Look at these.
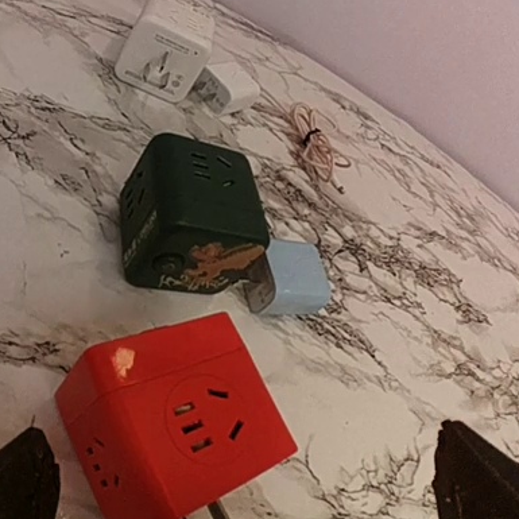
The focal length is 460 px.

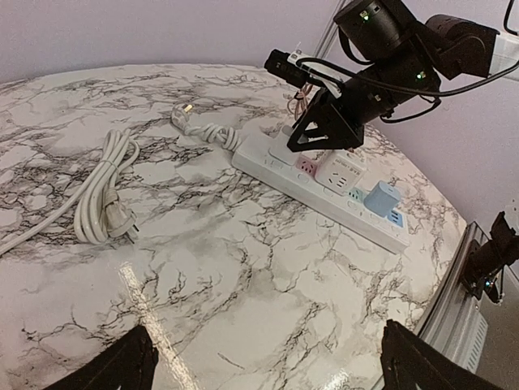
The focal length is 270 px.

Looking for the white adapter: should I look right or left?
Right
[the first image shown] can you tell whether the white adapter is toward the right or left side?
Left
